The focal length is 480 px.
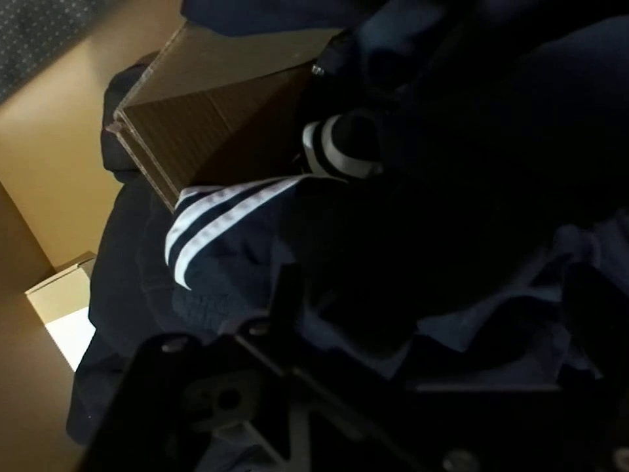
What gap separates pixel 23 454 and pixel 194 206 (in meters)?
0.57

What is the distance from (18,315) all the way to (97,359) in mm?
196

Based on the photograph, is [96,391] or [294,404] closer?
[294,404]

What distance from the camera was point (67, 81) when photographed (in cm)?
59.4

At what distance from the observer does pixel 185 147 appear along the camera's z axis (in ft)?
0.90

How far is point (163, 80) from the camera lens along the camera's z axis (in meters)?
0.25

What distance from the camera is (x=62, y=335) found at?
68.7 cm

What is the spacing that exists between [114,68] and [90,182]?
5.76 inches

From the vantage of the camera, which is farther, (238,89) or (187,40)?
(238,89)

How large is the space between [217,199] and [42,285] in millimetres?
547

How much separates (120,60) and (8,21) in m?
0.96

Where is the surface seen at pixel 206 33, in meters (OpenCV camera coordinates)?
(-0.050, -0.095, 0.229)

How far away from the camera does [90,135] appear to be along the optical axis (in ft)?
1.95

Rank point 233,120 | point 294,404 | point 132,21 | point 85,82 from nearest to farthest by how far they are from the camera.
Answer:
point 294,404
point 233,120
point 132,21
point 85,82

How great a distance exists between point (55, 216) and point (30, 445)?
0.29 meters

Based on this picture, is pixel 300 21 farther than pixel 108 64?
No

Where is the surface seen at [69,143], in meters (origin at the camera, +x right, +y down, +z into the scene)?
(-0.303, -0.115, 0.618)

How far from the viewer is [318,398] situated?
3.42 inches

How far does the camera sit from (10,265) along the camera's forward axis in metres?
0.69

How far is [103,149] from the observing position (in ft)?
1.62

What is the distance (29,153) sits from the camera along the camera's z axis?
2.178ft

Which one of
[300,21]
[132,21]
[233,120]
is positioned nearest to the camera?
[300,21]

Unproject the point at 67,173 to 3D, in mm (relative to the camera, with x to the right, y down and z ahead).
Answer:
(-314, -80, 635)
